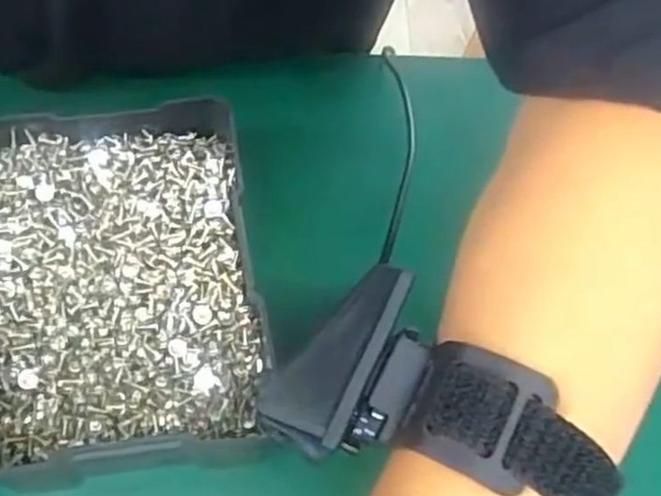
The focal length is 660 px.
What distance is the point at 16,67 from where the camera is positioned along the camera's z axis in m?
0.333

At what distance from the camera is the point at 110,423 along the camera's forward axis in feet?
0.795

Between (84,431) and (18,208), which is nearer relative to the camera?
(84,431)

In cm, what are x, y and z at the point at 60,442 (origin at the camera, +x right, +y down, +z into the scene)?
(-10.3, 7.4, 23.9)

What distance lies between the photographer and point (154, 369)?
0.255 metres

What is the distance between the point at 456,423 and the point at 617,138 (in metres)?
0.101

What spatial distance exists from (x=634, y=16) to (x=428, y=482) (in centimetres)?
14.8

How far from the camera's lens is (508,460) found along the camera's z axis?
18.8cm

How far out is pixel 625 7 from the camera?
0.683 feet

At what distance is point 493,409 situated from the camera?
0.192m

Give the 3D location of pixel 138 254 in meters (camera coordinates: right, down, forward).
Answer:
(-0.082, 0.003, 0.272)

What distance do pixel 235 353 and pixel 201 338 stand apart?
0.048 feet

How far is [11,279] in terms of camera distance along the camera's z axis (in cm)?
25.4

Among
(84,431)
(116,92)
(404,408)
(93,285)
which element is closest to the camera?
(404,408)

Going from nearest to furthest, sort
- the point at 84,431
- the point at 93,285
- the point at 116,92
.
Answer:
1. the point at 84,431
2. the point at 93,285
3. the point at 116,92

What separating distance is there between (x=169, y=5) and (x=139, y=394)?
6.87 inches

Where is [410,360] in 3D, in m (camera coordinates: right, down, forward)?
(0.025, 0.037, 0.222)

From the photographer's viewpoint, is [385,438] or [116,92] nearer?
[385,438]

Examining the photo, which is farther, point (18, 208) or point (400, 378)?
point (18, 208)

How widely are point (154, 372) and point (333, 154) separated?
168 millimetres

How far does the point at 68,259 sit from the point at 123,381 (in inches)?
2.24

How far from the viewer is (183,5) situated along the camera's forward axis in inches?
11.63

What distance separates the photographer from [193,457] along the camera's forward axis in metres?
0.268
